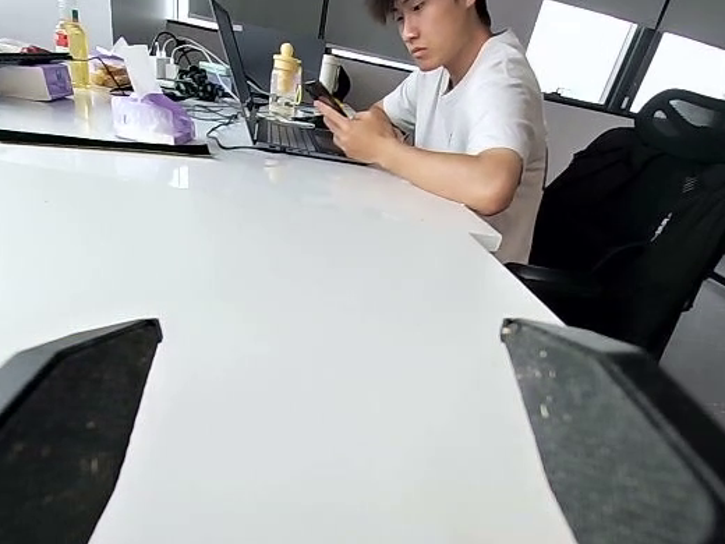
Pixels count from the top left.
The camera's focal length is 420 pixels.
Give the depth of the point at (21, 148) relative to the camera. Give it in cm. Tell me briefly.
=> The depth of the point at (21, 148) is 47.2 centimetres.
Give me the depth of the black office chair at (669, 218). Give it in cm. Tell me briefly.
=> In this image, the depth of the black office chair at (669, 218) is roughly 90.8 centimetres.
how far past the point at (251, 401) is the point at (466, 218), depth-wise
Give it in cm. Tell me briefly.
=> With the point at (251, 401) set to zero depth, the point at (466, 218) sits at 39.4 centimetres.
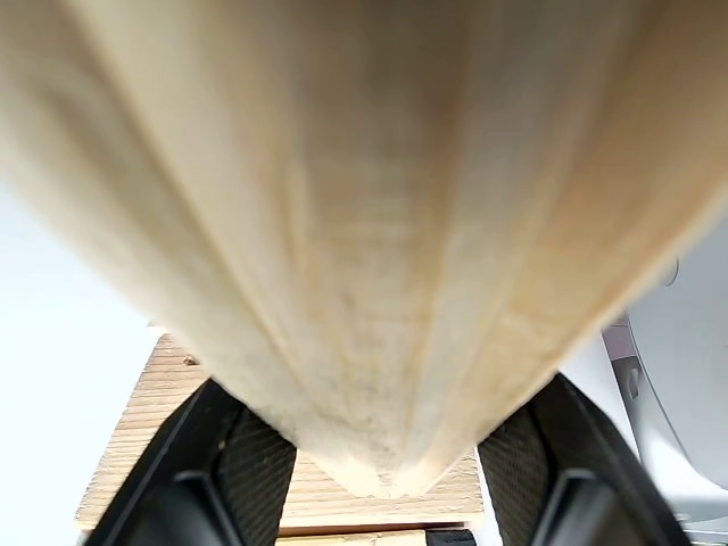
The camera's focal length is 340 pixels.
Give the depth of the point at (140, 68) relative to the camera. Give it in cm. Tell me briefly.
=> The depth of the point at (140, 68) is 5.2 centimetres.
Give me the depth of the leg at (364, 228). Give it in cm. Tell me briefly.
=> In this image, the depth of the leg at (364, 228) is roughly 5.1 centimetres.
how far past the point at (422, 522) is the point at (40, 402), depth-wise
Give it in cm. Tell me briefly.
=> With the point at (422, 522) set to zero depth, the point at (40, 402) sits at 13.0 centimetres.
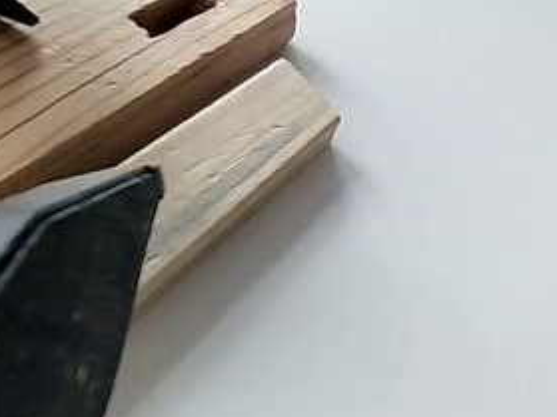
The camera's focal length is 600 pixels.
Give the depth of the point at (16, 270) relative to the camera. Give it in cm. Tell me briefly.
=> The depth of the point at (16, 270) is 7.1 centimetres.
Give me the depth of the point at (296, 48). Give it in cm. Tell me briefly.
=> In this image, the depth of the point at (296, 48) is roughly 27.1 centimetres.
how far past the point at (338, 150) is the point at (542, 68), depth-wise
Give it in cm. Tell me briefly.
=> With the point at (338, 150) set to zero depth, the point at (542, 68) sits at 6.4 centimetres.
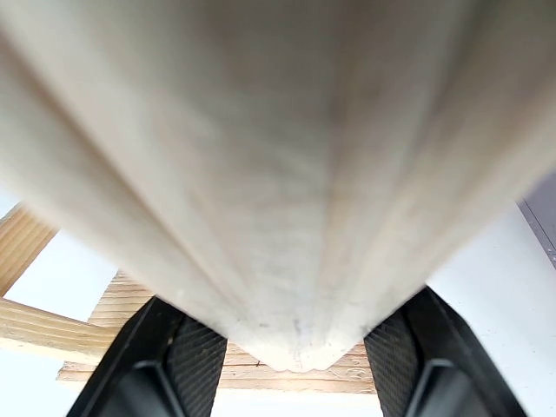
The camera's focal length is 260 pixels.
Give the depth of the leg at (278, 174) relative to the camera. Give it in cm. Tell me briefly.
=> The depth of the leg at (278, 174) is 4.2 centimetres.
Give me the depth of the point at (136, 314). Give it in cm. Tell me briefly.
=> In this image, the depth of the point at (136, 314) is roughly 6.3 centimetres.
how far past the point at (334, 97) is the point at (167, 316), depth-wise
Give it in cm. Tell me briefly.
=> With the point at (334, 97) set to zero depth, the point at (167, 316) sits at 2.5 centimetres.
